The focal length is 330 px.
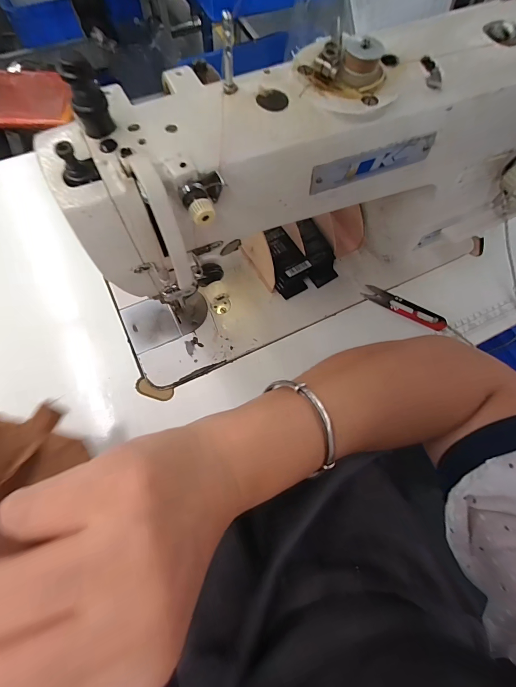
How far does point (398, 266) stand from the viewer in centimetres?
44.7

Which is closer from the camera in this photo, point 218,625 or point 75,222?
point 75,222

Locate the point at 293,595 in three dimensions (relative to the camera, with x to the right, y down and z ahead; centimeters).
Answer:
(4.3, 30.5, 39.6)

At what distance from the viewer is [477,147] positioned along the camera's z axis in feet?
0.943

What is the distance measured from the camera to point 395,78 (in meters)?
0.230

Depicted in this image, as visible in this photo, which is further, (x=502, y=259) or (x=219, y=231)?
(x=502, y=259)

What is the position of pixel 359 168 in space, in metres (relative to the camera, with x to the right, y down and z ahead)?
(0.077, -0.133, 0.250)

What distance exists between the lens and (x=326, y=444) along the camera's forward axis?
19.2cm

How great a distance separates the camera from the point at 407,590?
42.9cm

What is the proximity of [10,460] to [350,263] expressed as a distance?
0.410 metres

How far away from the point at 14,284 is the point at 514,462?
2.031ft

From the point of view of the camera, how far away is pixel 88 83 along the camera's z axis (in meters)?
0.178

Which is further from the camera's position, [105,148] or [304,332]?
[304,332]

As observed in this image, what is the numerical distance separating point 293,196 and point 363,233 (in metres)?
0.212

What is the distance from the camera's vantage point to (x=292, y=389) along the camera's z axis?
0.201 metres

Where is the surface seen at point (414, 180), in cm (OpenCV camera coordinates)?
(13.7, -14.4, 28.9)

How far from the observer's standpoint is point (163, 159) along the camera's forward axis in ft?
0.654

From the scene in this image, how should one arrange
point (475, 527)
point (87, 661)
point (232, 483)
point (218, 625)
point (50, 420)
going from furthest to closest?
point (218, 625) > point (50, 420) > point (475, 527) > point (232, 483) > point (87, 661)

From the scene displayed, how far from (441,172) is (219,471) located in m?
0.320

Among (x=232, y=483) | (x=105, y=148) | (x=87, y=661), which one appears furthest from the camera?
(x=105, y=148)

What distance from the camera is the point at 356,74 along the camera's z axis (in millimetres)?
219

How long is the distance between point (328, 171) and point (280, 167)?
40mm

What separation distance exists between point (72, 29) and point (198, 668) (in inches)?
72.84
